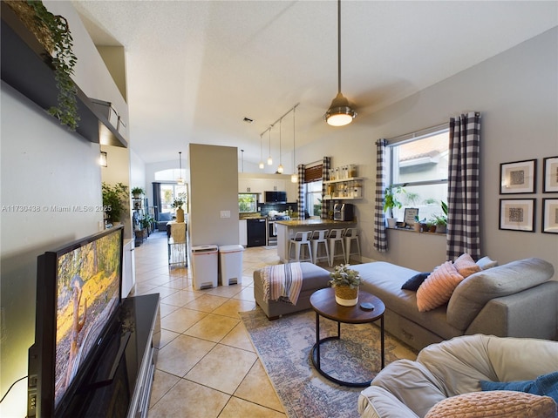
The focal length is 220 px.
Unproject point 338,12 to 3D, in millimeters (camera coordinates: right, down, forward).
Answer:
(570, -1877, 2102)

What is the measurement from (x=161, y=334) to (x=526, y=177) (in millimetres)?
4331

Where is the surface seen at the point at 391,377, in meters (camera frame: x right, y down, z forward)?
(0.57, 0.85, 1.11)

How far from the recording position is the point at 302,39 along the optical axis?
2.55m

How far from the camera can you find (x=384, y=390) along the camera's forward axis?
103 cm

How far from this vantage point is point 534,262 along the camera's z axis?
178 centimetres

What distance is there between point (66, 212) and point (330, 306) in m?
2.01

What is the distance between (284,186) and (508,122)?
571cm

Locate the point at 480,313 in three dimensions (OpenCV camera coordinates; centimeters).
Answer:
(142, 74, 155)

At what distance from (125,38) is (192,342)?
341cm

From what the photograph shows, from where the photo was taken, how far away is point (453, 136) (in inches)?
119

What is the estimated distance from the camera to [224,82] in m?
3.44

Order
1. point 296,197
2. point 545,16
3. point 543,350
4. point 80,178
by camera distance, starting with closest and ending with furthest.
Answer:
point 543,350
point 80,178
point 545,16
point 296,197

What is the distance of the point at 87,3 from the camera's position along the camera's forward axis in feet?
6.68

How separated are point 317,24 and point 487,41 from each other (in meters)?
1.95

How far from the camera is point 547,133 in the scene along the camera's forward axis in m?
2.32

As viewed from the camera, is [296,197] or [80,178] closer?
[80,178]

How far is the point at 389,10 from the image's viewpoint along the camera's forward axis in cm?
216

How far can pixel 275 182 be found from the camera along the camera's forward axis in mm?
7582

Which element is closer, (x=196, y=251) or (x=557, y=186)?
(x=557, y=186)

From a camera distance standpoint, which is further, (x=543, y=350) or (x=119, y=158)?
(x=119, y=158)

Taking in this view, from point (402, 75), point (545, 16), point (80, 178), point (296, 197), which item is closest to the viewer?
point (80, 178)

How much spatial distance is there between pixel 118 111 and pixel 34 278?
238cm
